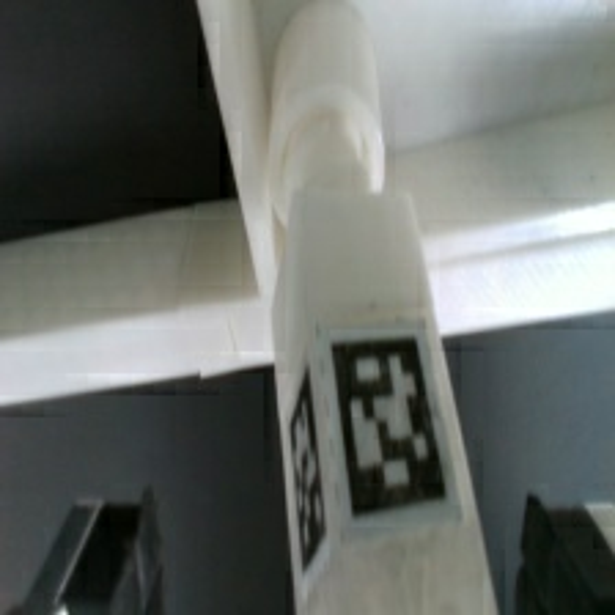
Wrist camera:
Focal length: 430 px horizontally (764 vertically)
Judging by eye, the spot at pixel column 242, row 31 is 11.7 cm from the camera.
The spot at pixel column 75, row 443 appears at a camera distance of 24.3 cm.
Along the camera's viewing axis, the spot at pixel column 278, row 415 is 23.1 cm out.
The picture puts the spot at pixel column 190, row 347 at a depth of 15.6 cm.
